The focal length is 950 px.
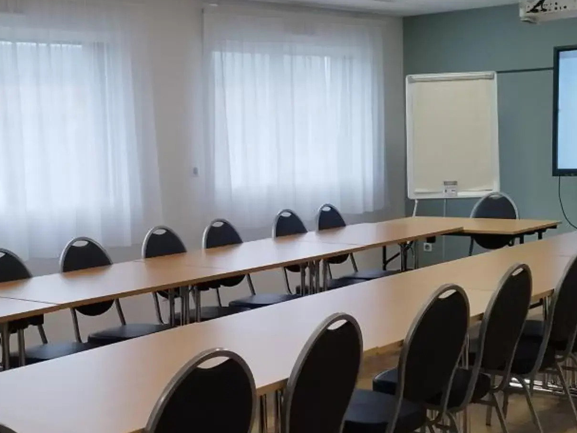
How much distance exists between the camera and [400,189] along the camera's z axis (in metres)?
10.0

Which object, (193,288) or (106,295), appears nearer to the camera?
(106,295)

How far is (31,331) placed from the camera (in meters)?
6.34

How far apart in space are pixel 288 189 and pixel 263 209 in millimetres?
356

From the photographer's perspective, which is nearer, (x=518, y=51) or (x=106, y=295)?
(x=106, y=295)

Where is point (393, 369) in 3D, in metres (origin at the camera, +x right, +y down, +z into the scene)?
(0.41, 0.60, 3.77)

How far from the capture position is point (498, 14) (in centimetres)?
929

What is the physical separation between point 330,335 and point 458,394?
1.13 meters

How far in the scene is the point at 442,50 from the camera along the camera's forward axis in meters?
9.72

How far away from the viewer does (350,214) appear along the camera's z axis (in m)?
9.21

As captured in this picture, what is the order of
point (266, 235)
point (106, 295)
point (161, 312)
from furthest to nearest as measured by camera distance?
point (266, 235), point (161, 312), point (106, 295)

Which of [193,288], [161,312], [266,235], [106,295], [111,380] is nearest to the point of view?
[111,380]

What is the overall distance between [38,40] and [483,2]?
4380 mm

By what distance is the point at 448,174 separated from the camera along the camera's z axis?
9131 mm

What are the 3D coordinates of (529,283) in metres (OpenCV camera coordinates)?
(0.97, 0.28, 3.97)

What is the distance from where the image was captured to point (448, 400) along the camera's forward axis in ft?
12.1

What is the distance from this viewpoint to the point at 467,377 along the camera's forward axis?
376 cm

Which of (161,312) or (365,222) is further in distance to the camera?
(365,222)

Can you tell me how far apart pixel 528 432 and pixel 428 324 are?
1820 millimetres

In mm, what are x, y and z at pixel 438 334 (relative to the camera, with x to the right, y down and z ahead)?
(528, 423, 3435)

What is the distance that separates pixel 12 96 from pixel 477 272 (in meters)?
3.21

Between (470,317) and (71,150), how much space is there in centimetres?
374

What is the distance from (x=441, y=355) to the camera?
348 centimetres
